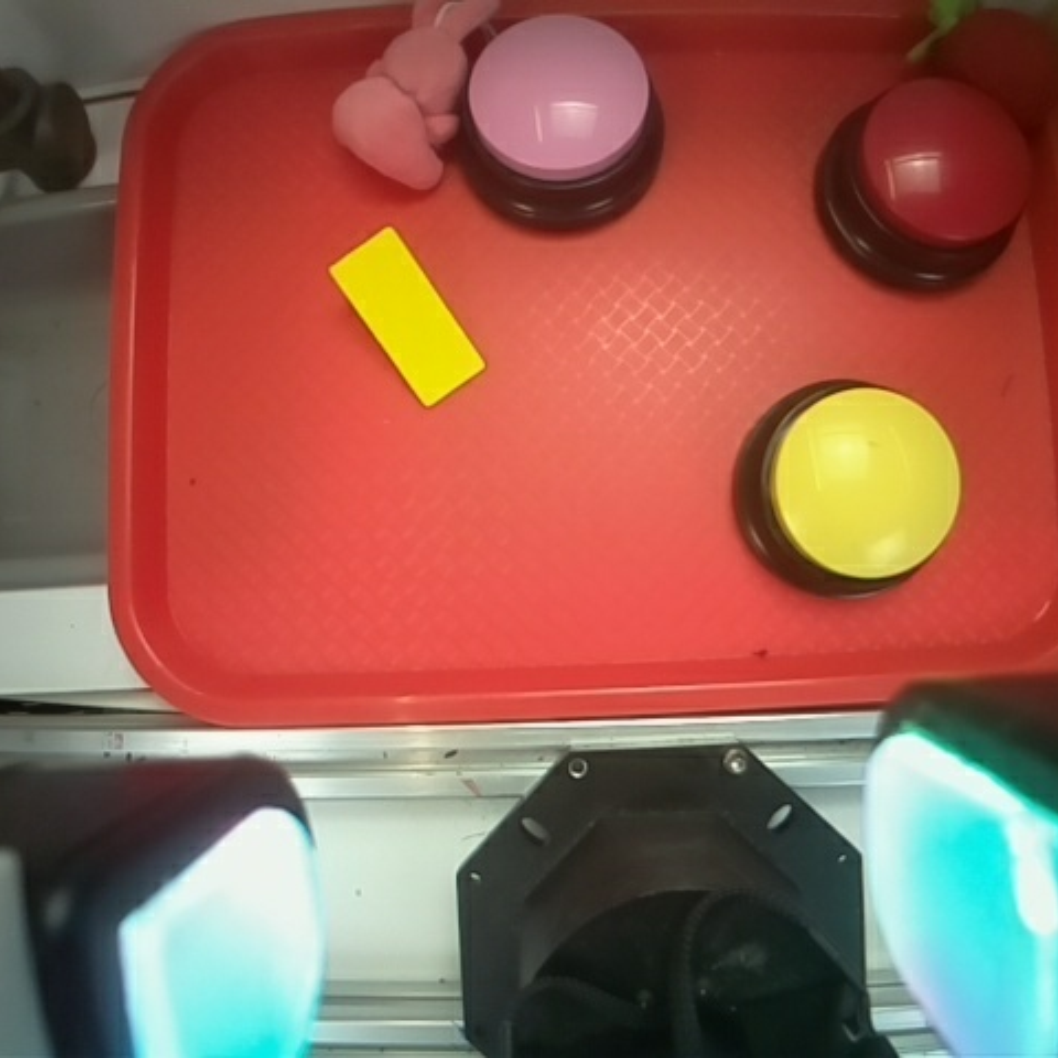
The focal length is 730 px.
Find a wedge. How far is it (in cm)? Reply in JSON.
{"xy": [406, 316], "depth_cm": 28.4}
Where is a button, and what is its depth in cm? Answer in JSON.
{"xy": [858, 483], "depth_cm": 26.1}
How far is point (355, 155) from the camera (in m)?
0.305
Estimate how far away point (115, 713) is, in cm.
29.3
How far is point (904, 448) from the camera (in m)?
0.262
